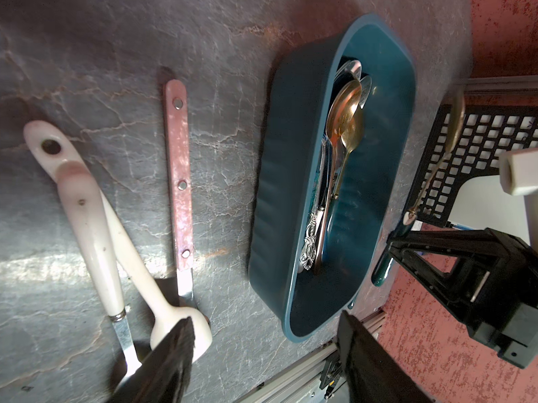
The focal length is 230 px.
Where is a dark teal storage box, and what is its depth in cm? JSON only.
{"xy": [307, 298], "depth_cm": 25.0}
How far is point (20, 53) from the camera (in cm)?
9.3
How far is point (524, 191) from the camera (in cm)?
16.4
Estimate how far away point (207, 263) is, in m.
0.190
